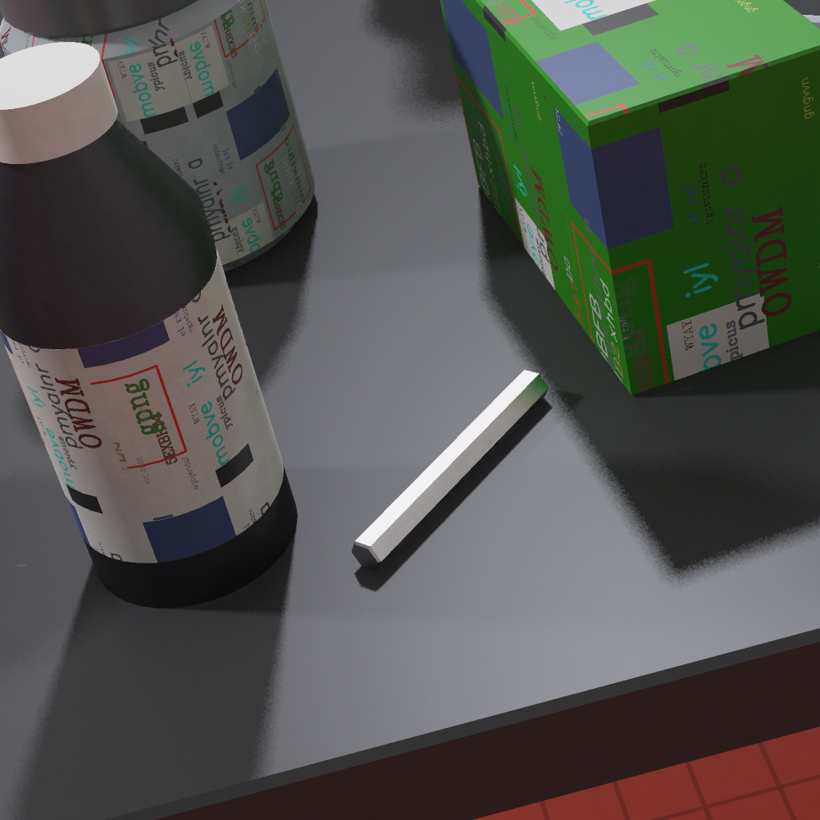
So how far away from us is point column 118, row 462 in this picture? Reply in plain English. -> The depth is 42.6 cm.
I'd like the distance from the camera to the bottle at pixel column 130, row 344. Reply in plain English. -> Somewhere near 40.8 cm.
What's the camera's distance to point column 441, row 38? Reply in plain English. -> About 67.8 cm from the camera.
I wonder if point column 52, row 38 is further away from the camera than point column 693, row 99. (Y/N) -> Y.
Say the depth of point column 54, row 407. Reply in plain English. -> Its depth is about 42.2 cm.
